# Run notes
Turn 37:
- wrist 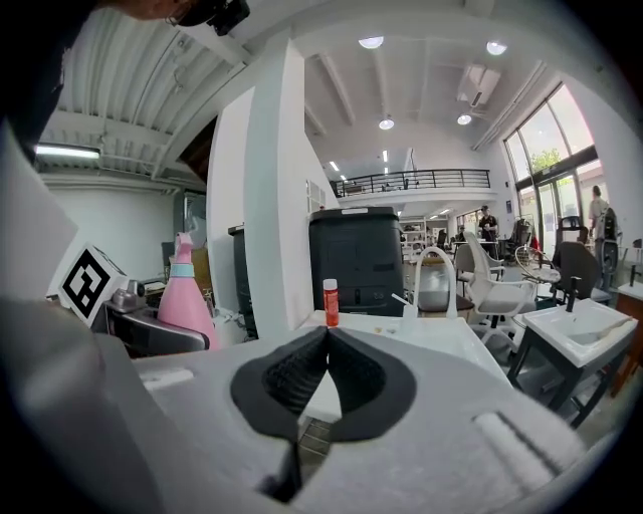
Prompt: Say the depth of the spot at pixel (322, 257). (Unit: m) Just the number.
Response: 0.837

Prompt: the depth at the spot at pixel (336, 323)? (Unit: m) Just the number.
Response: 0.643

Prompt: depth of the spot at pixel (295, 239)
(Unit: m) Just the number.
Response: 0.679

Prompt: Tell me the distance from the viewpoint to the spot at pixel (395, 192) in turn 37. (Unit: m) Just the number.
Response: 5.152

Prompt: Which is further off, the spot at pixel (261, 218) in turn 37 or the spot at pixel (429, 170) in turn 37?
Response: spot at pixel (429, 170) in turn 37

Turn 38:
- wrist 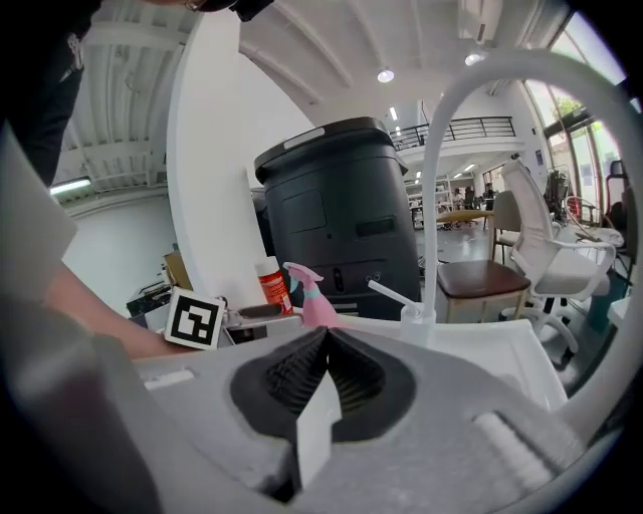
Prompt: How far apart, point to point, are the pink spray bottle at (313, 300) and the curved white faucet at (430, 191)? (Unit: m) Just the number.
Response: 0.261

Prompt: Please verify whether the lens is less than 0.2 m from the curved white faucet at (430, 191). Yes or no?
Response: yes

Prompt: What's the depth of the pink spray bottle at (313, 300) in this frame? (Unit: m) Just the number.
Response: 0.293

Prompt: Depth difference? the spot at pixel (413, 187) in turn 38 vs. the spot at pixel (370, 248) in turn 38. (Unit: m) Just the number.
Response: 4.074

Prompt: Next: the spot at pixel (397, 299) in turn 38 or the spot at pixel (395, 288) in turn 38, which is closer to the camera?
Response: spot at pixel (397, 299) in turn 38

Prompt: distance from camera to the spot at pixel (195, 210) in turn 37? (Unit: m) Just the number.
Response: 1.663

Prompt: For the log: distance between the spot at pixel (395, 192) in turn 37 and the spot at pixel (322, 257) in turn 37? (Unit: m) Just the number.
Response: 5.590

